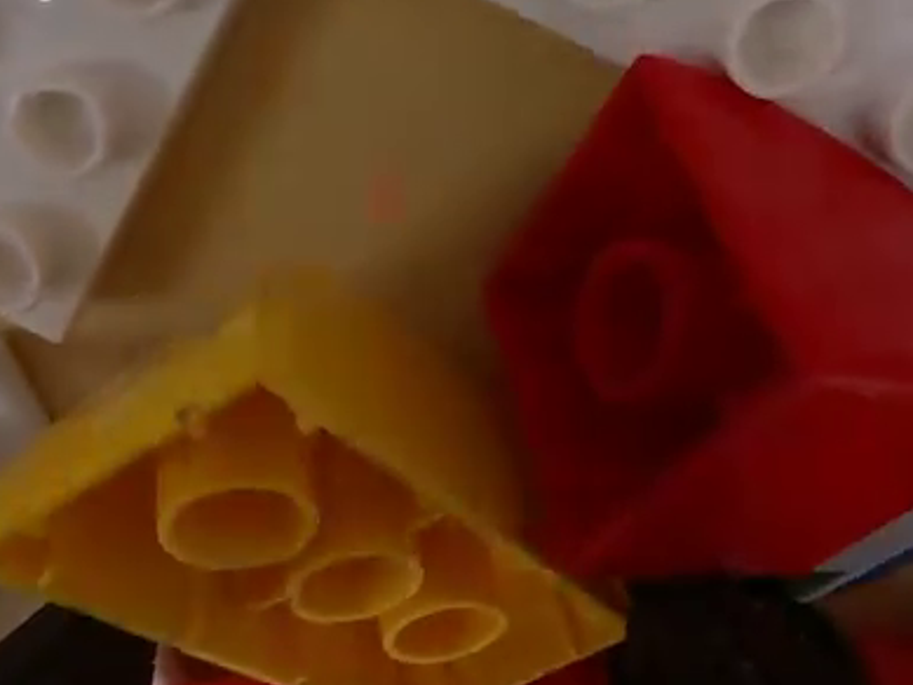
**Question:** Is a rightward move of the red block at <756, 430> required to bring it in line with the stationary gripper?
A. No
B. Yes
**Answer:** A

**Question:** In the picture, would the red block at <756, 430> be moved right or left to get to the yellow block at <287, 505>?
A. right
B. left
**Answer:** B

